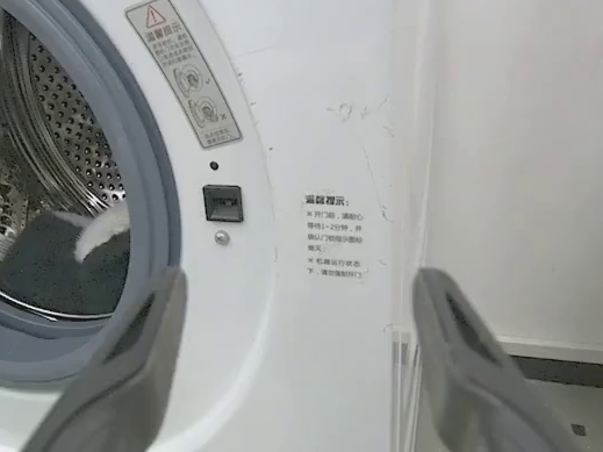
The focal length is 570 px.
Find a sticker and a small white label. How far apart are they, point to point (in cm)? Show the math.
Sticker: pixel (159, 27), depth ≈ 29.6 cm
Small white label: pixel (335, 221), depth ≈ 29.5 cm
Difference across the image ≈ 13.6 cm
Depth difference = 29.6 − 29.5 = 0.1 cm
Straight-line distance = √(difference across the image² + depth difference²) = √(13.6² + 0.1²) = 13.6 cm
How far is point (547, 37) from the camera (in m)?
0.68
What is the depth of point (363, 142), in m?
0.27
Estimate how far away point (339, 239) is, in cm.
29.9
